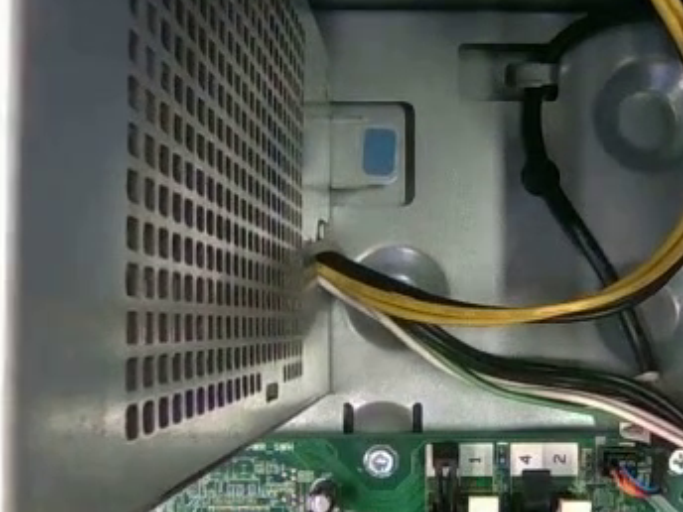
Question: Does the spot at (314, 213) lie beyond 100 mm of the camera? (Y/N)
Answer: Y

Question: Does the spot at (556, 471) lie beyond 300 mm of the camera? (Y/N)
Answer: N

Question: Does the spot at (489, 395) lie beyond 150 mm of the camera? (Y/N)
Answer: Y

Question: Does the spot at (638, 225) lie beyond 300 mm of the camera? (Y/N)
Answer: N

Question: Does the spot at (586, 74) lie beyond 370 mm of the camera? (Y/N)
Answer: N

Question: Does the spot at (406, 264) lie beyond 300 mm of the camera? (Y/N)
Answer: N

